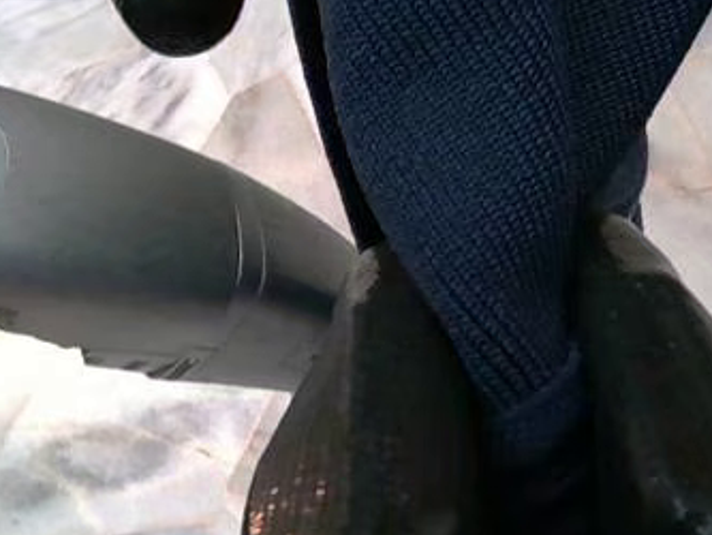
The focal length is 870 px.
In this image, the depth of the spot at (253, 298) is roughly 13 in.
The spot at (52, 512) is at a depth of 41 in.
In the comparison between the spot at (529, 225) and the spot at (167, 474), the closer to the camera is the spot at (529, 225).
Looking through the camera, the spot at (251, 189) is about 14 in away.
